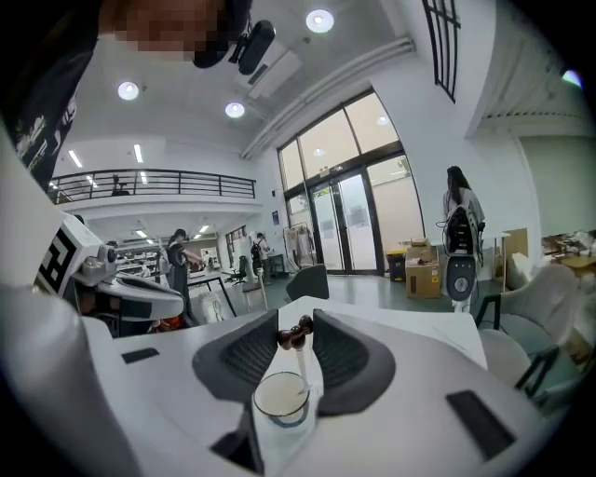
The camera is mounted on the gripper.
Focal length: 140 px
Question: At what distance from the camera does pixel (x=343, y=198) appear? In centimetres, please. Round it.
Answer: 312

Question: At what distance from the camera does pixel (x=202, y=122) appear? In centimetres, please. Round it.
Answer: 320

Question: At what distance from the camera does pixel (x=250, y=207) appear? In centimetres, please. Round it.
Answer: 441

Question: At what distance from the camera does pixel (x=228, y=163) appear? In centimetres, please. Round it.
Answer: 409

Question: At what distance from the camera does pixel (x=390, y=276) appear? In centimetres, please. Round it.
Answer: 230

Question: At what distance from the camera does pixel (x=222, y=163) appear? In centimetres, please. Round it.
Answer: 393

